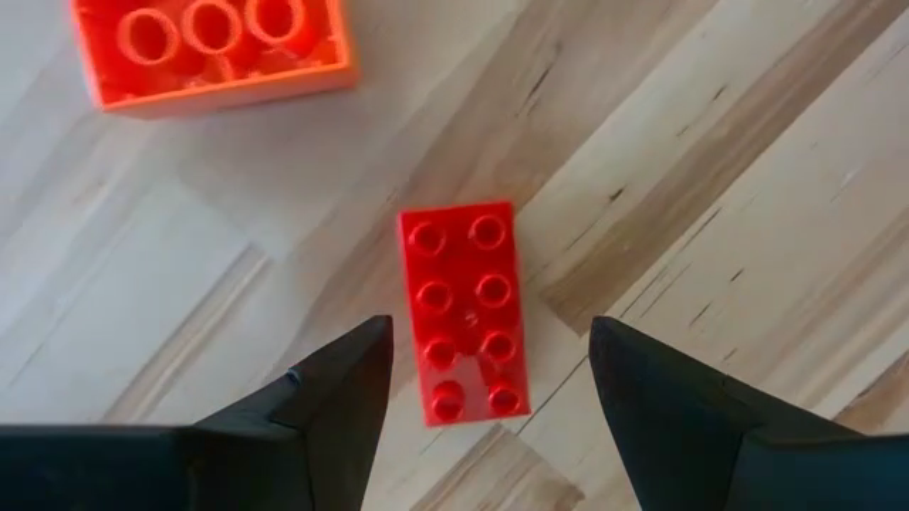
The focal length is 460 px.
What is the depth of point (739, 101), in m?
0.14
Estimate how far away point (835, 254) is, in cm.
15.0
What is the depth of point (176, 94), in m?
0.11
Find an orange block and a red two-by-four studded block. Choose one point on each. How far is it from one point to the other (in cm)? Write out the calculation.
Orange block: at (185, 56), depth ≈ 11.5 cm
Red two-by-four studded block: at (459, 250), depth ≈ 12.4 cm
Offset across the image ≈ 8.5 cm
Depth offset = 12.4 - 11.5 = 0.9 cm
Distance = sqrt(offset across the image^2 + depth offset^2) = sqrt(8.5^2 + 0.9^2) = 8.5 cm
